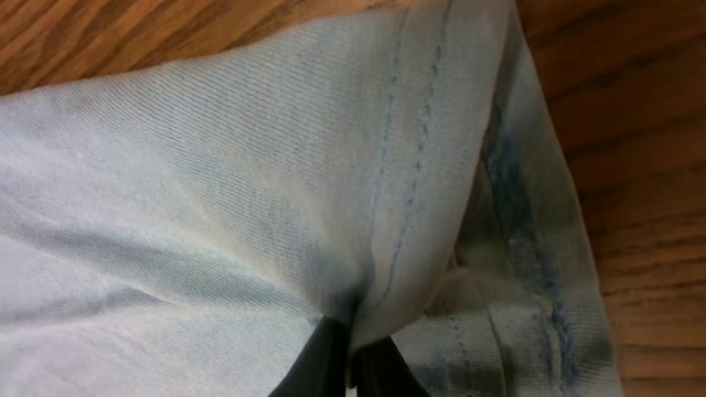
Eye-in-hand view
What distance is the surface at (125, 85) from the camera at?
approx. 9.9cm
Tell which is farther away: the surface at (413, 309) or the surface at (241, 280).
the surface at (241, 280)
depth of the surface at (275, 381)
approx. 12.9cm
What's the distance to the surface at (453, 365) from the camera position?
approx. 10.0cm
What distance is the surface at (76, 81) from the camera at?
approx. 10.7cm
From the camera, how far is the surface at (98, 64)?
approx. 10.4cm
